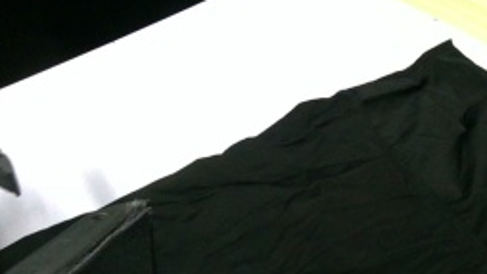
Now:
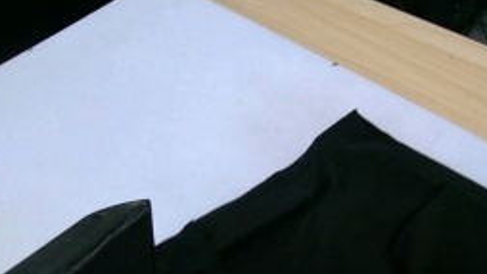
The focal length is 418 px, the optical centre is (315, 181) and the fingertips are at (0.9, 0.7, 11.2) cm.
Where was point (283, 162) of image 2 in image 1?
[401, 66]
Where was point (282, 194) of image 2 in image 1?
[399, 81]
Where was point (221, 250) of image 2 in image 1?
[363, 100]
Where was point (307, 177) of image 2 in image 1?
[415, 74]
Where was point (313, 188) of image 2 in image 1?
[418, 80]
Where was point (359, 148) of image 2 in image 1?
[450, 60]
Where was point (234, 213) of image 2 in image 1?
[370, 85]
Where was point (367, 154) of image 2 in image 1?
[454, 64]
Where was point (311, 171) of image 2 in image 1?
[418, 71]
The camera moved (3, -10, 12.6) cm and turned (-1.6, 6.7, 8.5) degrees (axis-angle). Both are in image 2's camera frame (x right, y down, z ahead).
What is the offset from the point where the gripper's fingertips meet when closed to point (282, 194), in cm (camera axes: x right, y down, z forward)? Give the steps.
Match in image 1: (399, 81)
Lens distortion: small
With the camera's turn undone = (399, 81) rotated by (1.6, -6.7, -8.5) degrees = (333, 62)
Disparity in y = 62 - 194 = -132 px
Pixels from centre = 62 - 181 = -119 px
Depth = (focal length * move down - pixels from centre * move ahead) / disparity = (418 * (-10) - (-119) * 12.6) / (-132) = (-4180 - (-1499.4)) / (-132) = -2680.6 / (-132) = 20.3 cm
Right of the camera = (x - centre x) * depth / focal length = (282 - 315) * 20.3 / 418 = -1.6 cm
Down from the camera = (y - centre y) * depth / focal length = (194 - 181) * 20.3 / 418 = 0.6 cm
Offset = (right, down, depth) - fingertips = (-1.6, 0.6, 20.3) - (0.9, 0.7, 11.2) = (-2.5, -0.1, 9.1) cm
Would closing now pinch that exact spot? no
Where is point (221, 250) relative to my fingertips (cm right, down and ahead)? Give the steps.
Match in image 1: (363, 100)
Lens distortion: small
With the camera's turn undone = (363, 100) rotated by (1.6, -6.7, -8.5) degrees = (301, 86)
Disparity in y = 86 - 250 = -164 px
Pixels from centre = 86 - 181 = -95 px
Depth = (focal length * move down - pixels from centre * move ahead) / disparity = (418 * (-10) - (-95) * 12.6) / (-164) = (-4180 - (-1197)) / (-164) = -2983 / (-164) = 18.2 cm
Right of the camera = (x - centre x) * depth / focal length = (221 - 315) * 18.2 / 418 = -4.1 cm
Down from the camera = (y - centre y) * depth / focal length = (250 - 181) * 18.2 / 418 = 3.0 cm
Offset = (right, down, depth) - fingertips = (-4.1, 3.0, 18.2) - (0.9, 0.7, 11.2) = (-5.0, 2.3, 7.0) cm
Would closing now pinch that exact spot? no
